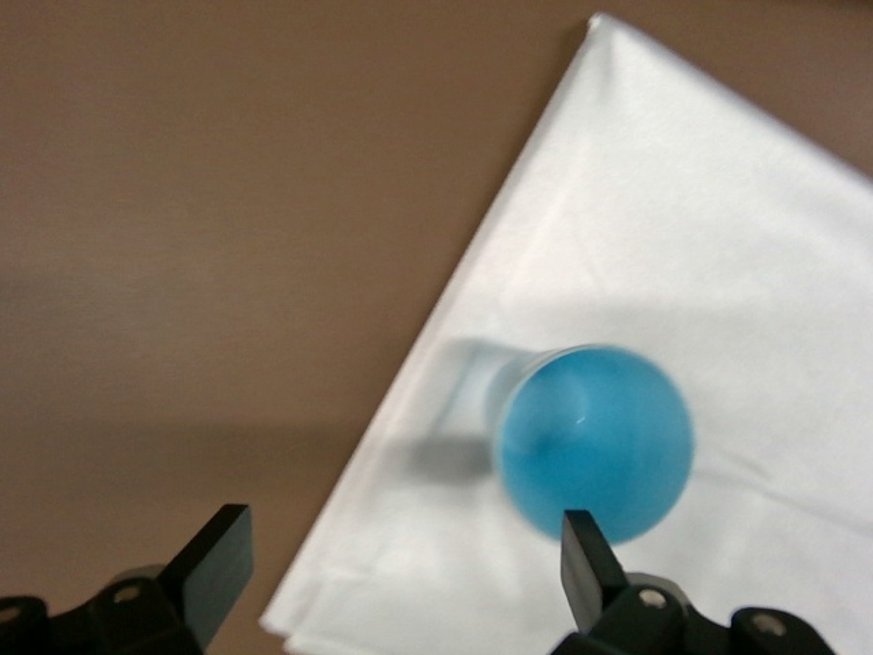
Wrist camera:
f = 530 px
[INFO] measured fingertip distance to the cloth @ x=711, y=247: 226 millimeters
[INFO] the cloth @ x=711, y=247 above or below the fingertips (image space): above
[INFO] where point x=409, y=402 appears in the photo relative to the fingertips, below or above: above
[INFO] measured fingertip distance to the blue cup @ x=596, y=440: 137 millimeters
